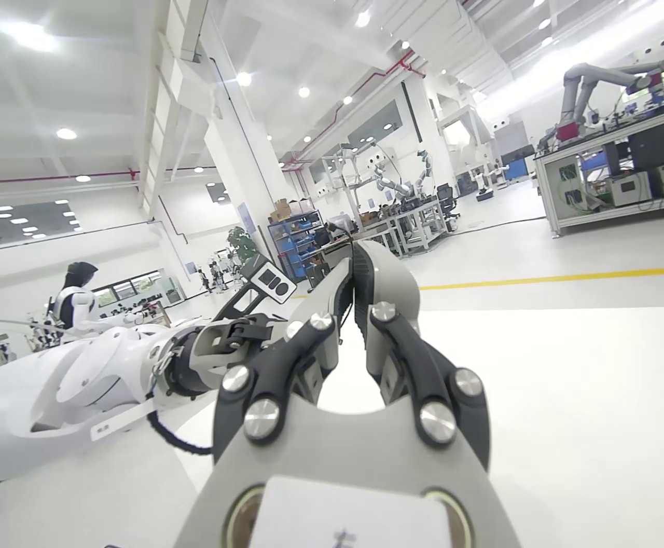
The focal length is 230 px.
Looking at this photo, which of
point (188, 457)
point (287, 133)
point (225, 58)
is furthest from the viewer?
point (287, 133)

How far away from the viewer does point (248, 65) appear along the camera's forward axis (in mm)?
4648

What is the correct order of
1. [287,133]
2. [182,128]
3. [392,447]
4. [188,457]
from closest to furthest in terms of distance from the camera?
[392,447], [188,457], [182,128], [287,133]

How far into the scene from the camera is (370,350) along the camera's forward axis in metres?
0.092

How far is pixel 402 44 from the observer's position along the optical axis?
509.0cm

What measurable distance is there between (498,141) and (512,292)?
543.9 centimetres

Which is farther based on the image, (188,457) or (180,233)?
(180,233)

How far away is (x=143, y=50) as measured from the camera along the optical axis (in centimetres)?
390.4

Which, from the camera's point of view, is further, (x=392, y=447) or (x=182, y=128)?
(x=182, y=128)

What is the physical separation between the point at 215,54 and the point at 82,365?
589.4 centimetres

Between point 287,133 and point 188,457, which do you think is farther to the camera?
point 287,133

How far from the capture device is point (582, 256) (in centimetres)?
211.2

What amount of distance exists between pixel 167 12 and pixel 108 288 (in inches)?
235.60

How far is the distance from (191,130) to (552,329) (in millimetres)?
7167

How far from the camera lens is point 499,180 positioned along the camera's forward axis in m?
5.940

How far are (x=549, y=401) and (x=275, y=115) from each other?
23.418ft

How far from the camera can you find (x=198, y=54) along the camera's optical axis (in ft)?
13.216

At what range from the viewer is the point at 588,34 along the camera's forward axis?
15.383 ft

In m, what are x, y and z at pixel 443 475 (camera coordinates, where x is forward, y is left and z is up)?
(0.049, -0.019, -0.046)

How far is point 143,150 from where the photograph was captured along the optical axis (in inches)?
225.52

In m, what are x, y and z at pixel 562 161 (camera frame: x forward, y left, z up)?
(2.513, -2.278, 1.028)

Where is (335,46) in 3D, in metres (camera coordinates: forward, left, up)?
(4.479, 0.323, 4.054)

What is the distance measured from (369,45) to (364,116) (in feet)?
6.441
